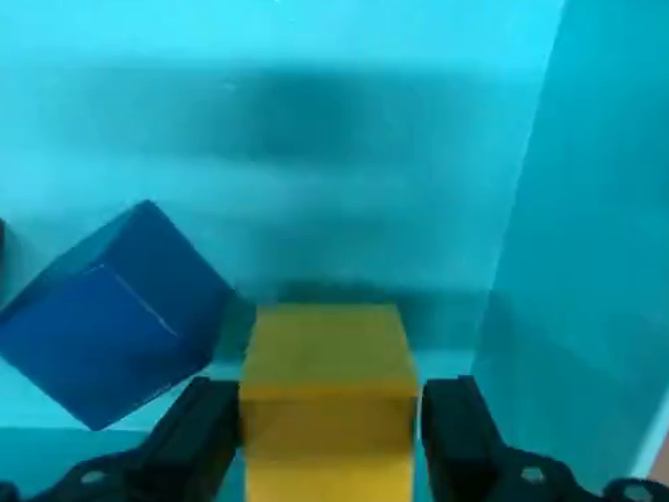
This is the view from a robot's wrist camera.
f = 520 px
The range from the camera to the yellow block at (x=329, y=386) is 13.8 cm.
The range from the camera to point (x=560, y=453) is 16.3 cm.
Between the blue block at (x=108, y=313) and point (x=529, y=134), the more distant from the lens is point (x=529, y=134).
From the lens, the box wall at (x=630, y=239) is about 13.4 cm away.
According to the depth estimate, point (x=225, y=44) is 17.2 cm from the camera.
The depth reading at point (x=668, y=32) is 12.3 cm.
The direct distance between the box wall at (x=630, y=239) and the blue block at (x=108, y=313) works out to 15.1 cm.
